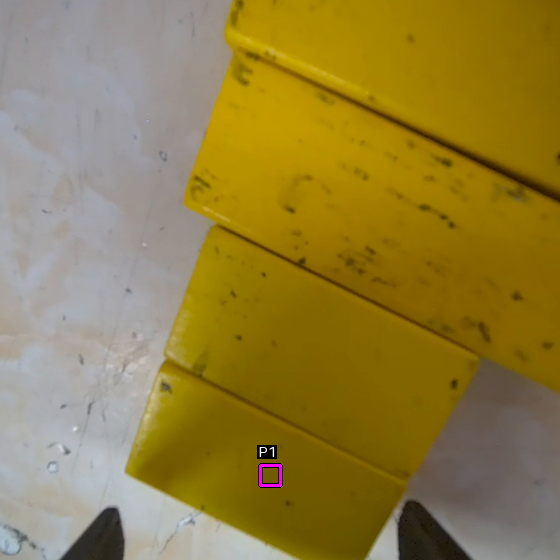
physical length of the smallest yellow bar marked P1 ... 5.9 cm.
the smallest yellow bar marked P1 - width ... 2.8 cm.
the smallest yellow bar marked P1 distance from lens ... 9.5 cm.
